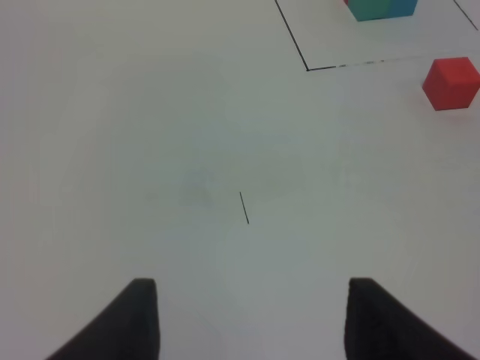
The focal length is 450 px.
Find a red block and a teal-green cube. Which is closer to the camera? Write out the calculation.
Red block: pixel (452, 82), depth ≈ 47.4 cm
Teal-green cube: pixel (364, 10), depth ≈ 59.4 cm
Comparison: 47.4 < 59.4
Closer: red block
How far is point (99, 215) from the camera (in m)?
0.413
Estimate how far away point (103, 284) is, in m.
0.373
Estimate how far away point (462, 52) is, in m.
0.553
